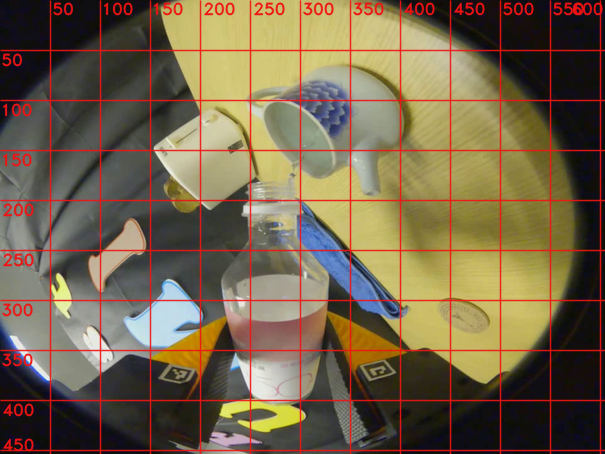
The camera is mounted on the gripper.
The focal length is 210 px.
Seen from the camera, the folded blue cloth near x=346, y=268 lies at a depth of 44 cm.
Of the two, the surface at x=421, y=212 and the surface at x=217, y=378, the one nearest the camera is the surface at x=217, y=378.
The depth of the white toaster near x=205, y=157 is 32 cm.
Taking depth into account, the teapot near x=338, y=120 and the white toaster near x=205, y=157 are 31 cm apart.
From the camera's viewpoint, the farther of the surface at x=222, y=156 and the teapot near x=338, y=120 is the surface at x=222, y=156.
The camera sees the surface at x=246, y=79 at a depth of 19 cm.
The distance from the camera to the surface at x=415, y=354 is 7 cm.
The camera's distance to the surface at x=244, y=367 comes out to 10 cm.
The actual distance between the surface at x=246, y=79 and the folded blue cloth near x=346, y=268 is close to 44 cm.
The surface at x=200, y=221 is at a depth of 51 cm.
